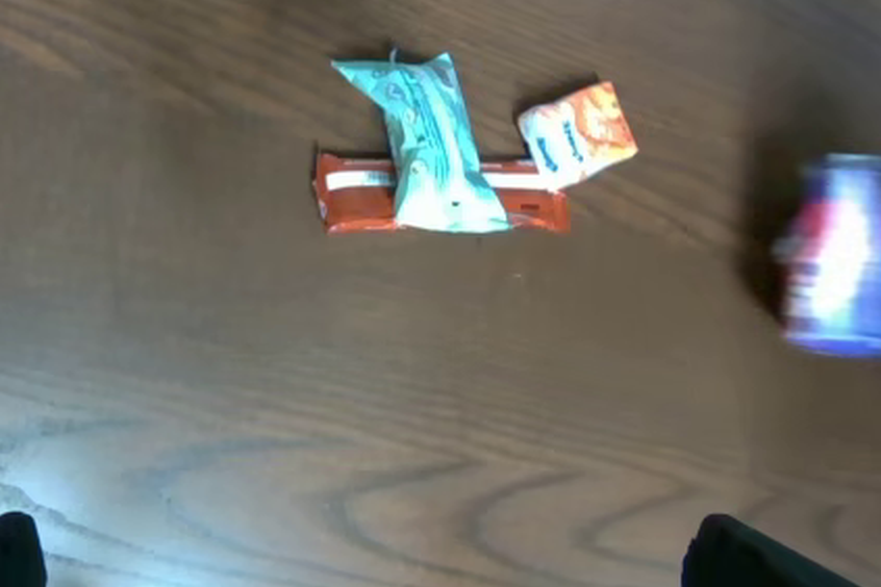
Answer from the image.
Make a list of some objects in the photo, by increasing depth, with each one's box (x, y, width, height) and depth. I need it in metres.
1. light blue candy wrapper: [333, 54, 177, 179]; 0.374 m
2. red snack bar: [314, 154, 257, 79]; 0.403 m
3. orange and white packet: [519, 81, 118, 108]; 0.437 m

